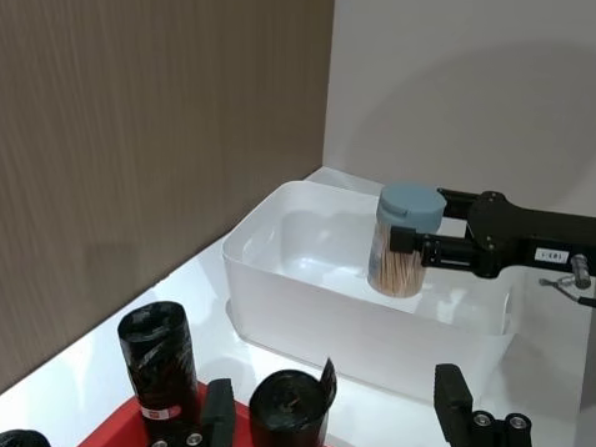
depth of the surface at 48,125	17.3 inches
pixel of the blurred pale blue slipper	No blurred pale blue slipper visible
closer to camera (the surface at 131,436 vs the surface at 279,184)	The surface at 131,436
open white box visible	Yes
